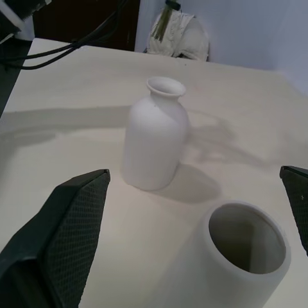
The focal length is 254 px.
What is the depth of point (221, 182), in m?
0.38
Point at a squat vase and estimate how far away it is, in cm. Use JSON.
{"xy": [156, 135], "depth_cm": 28.5}
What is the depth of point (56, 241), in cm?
5.9
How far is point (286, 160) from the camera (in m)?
0.47
